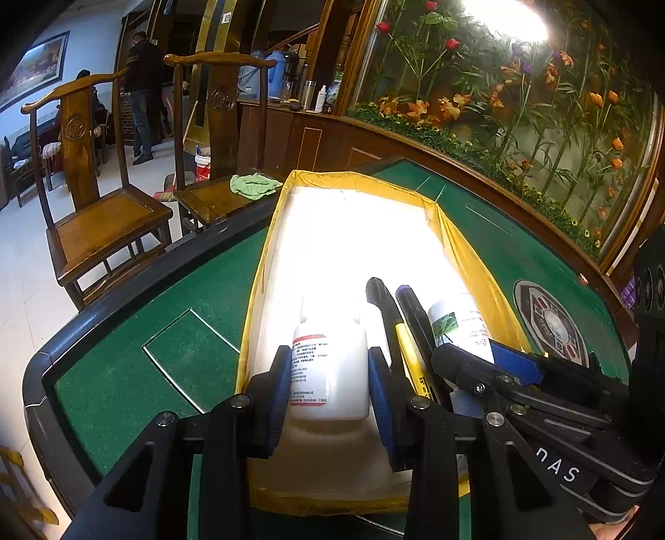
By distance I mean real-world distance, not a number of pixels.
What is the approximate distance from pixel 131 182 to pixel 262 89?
1881 mm

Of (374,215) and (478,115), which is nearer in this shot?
(374,215)

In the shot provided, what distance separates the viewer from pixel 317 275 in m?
0.201

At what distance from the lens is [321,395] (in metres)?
0.093

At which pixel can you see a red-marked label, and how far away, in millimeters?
(309, 370), 98 millimeters

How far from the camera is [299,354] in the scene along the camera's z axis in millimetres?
106

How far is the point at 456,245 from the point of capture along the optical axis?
247 millimetres

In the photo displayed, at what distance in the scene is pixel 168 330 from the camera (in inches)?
5.77

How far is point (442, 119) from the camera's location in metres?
1.018

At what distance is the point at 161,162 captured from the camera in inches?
83.32

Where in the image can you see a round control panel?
(549, 324)

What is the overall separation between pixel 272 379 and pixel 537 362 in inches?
5.77

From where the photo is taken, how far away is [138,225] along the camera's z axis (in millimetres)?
590

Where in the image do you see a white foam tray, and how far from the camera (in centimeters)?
[266, 249], 15.7 centimeters

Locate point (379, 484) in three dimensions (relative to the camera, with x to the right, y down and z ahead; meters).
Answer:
(0.027, 0.106, 0.104)

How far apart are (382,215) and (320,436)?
0.766 ft

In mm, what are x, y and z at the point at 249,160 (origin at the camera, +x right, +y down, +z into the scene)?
(-515, -831, 1475)

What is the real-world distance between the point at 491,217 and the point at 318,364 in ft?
1.986

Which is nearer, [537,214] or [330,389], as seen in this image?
[330,389]

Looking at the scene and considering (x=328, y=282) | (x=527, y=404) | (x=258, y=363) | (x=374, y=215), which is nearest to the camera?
(x=527, y=404)

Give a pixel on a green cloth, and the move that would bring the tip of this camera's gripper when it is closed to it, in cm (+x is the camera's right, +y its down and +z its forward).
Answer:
(254, 185), offset (-27.9, -41.6, 74.6)
